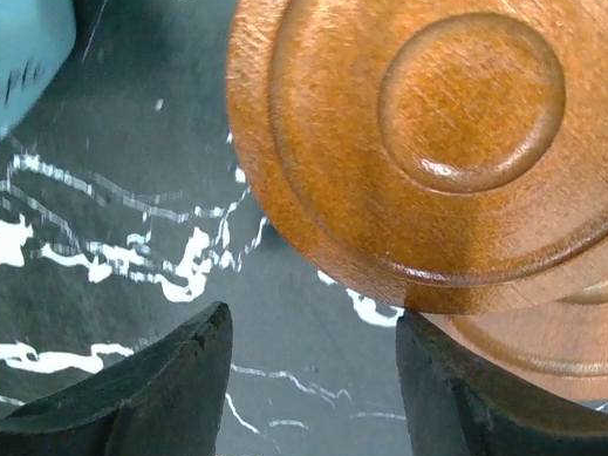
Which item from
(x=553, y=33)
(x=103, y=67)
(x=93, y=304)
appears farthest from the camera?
(x=93, y=304)

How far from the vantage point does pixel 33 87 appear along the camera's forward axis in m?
0.12

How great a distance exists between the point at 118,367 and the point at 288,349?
0.09 metres

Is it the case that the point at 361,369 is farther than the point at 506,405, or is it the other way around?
the point at 361,369

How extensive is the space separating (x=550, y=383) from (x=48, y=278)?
17.7cm

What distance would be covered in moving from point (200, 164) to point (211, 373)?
0.216ft

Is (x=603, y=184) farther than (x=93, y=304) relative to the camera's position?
No

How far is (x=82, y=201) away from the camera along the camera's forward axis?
0.17 m

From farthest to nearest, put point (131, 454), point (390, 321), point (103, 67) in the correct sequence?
point (390, 321) → point (103, 67) → point (131, 454)

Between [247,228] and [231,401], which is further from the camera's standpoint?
[231,401]

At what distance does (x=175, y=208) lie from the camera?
0.538ft

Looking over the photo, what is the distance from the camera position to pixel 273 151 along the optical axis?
0.12m

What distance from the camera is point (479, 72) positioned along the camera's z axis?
0.11 meters

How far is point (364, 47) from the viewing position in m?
0.12

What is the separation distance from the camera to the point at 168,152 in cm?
15.6

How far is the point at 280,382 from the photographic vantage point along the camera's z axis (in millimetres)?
190

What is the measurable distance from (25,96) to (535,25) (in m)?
0.12

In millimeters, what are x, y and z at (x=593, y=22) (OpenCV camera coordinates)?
(59, -42, 102)

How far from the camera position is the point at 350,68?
117 mm

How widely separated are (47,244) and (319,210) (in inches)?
4.23

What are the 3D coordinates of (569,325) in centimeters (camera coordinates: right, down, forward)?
(7.9, 2.9, 14.5)

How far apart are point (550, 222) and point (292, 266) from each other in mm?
79

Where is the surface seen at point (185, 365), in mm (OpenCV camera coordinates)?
(-23, 26, 97)
